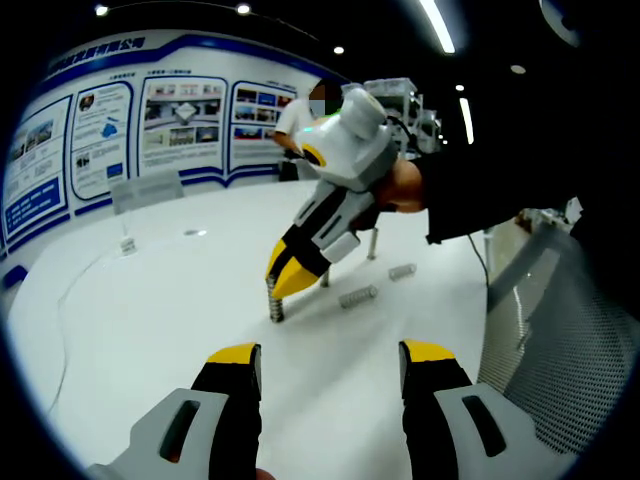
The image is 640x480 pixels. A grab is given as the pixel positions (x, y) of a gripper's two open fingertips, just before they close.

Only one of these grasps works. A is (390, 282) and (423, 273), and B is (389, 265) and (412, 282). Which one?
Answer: B

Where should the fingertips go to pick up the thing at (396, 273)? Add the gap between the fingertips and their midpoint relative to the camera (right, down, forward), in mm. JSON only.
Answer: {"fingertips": [[384, 276], [419, 269]], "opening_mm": 79, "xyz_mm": [131, 46, 342]}

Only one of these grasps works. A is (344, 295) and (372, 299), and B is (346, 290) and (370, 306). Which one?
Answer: B

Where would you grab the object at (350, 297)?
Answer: [[350, 290], [367, 305]]

